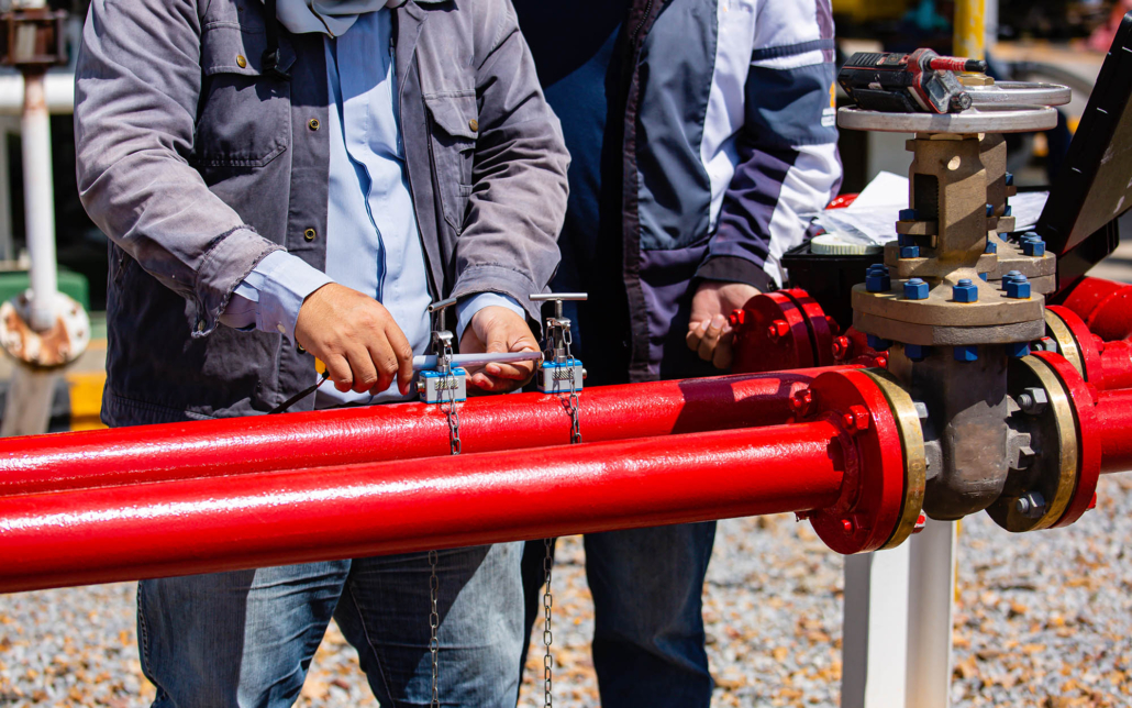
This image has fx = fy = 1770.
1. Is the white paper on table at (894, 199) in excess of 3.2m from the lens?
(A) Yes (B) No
B
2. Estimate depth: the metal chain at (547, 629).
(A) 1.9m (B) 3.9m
A
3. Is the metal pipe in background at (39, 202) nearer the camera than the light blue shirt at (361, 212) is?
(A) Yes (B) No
B
